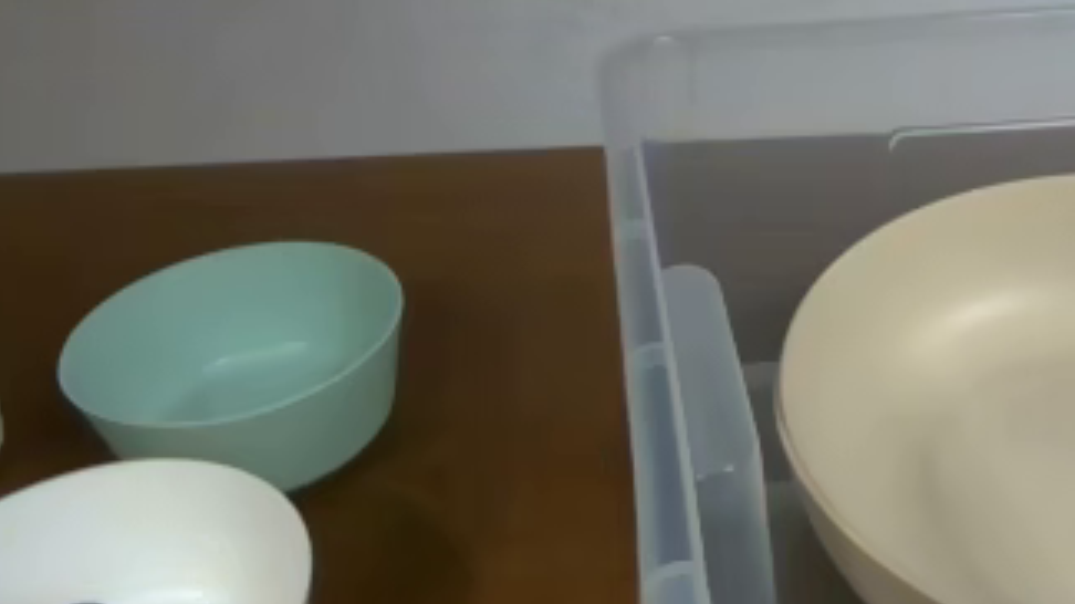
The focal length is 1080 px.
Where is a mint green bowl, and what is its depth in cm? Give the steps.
Location: (230, 363)
Edge pixels: (81, 322), (394, 384)
Apparent size = sqrt((394 - 81)**2 + (384 - 322)**2) = 319 px
True size ~ 11.7 cm
Depth = focal length * true size / apparent size = 1080 * 11.7 / 319 = 39.6 cm
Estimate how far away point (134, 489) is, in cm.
31.4
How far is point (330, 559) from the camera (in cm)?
34.7
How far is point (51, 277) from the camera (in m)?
0.526
